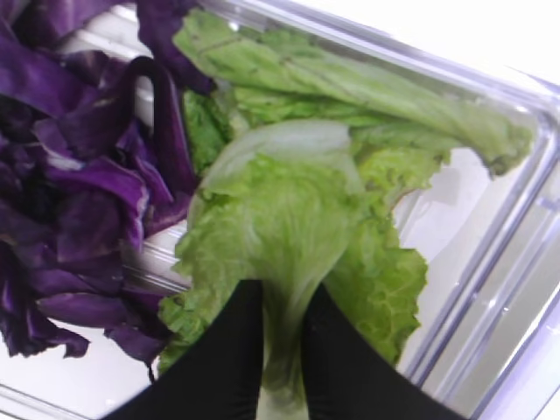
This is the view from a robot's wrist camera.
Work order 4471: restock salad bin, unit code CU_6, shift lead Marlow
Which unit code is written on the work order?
CU_6

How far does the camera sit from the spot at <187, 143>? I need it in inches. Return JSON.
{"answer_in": 5.3}

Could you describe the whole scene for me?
A clear plastic container holds torn purple leaves that look like red cabbage on the left and green lettuce leaves in the middle and along the top. Dark, blurry gripper fingers reach in from the bottom edge, around the pale stem of a lettuce leaf. The surroundings on the right are bright and whitish.

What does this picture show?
It shows a dark gripper at a leaf of green lettuce in a clear plastic container that also holds purple, cabbage-like leaves.

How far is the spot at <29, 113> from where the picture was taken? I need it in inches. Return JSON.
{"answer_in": 4.8}

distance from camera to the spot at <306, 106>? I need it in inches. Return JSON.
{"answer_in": 4.4}

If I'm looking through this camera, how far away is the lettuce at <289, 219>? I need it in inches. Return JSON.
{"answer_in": 4.1}

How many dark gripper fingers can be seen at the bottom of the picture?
Two

